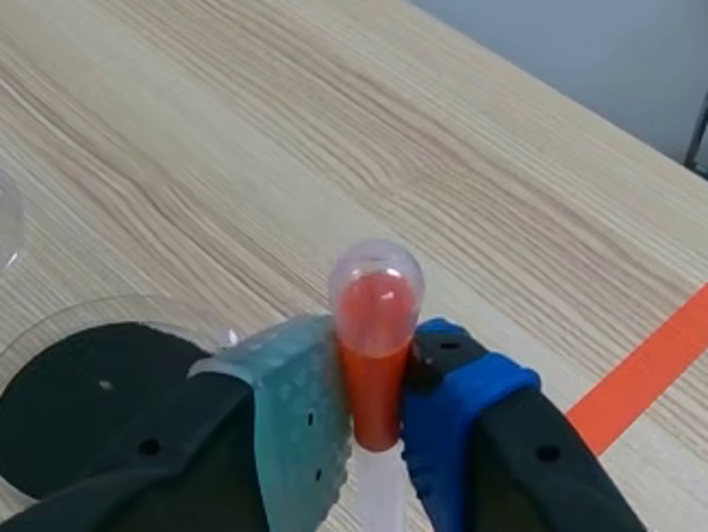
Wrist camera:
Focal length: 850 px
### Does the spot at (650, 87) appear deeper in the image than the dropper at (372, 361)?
Yes

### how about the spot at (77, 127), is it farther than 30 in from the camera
No

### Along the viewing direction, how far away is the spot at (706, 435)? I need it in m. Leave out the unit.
0.300

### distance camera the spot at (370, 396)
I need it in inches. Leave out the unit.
4.5

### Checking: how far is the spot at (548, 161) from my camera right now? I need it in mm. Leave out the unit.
410

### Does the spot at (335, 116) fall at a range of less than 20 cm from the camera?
No

